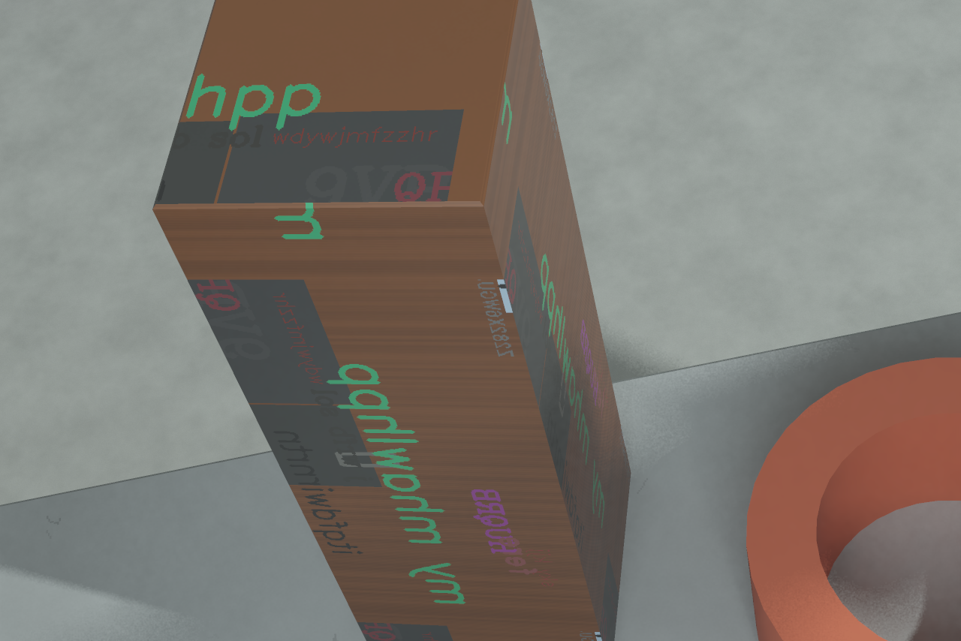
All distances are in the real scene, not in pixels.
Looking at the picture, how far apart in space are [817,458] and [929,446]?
0.038 m

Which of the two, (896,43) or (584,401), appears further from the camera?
(896,43)

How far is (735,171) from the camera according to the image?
166.2 cm

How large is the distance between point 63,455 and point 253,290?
4.088 ft

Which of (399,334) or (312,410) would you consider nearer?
(399,334)

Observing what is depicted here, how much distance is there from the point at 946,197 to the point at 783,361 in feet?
3.476

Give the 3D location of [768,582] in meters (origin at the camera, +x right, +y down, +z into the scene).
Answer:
(0.077, 0.070, 0.498)

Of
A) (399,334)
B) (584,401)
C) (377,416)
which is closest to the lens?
(399,334)

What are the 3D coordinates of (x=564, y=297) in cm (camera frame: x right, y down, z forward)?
(2.1, -0.6, 46.2)

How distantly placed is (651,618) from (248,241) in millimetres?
215

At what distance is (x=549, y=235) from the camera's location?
443 mm

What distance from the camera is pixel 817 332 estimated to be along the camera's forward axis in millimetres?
1545

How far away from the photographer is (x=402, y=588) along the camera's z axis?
0.515m

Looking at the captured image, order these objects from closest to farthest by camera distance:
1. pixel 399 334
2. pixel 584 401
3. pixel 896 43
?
pixel 399 334 < pixel 584 401 < pixel 896 43

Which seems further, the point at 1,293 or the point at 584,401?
the point at 1,293

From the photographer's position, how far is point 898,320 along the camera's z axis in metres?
1.537

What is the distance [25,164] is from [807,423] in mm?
1419

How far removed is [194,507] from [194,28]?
1.358 metres

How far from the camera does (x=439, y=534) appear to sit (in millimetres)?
486

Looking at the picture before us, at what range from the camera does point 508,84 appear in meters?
0.395

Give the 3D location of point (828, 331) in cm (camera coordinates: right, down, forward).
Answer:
(28.9, 0.9, 154.3)

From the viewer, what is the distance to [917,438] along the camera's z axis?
20.82 inches

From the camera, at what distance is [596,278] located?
161.8 centimetres
